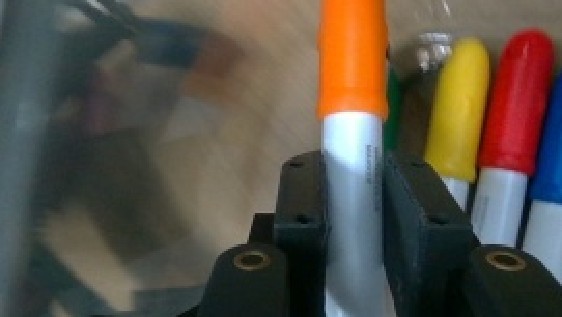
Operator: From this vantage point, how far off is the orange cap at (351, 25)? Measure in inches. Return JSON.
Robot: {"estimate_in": 4}
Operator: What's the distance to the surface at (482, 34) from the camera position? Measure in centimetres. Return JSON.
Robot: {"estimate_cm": 16}
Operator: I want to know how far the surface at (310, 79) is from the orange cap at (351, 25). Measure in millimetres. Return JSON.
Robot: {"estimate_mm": 78}
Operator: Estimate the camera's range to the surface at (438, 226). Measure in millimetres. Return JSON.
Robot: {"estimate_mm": 72}
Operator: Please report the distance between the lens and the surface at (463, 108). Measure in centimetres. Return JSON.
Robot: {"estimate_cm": 14}
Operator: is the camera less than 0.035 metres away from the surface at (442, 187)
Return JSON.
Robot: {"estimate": false}
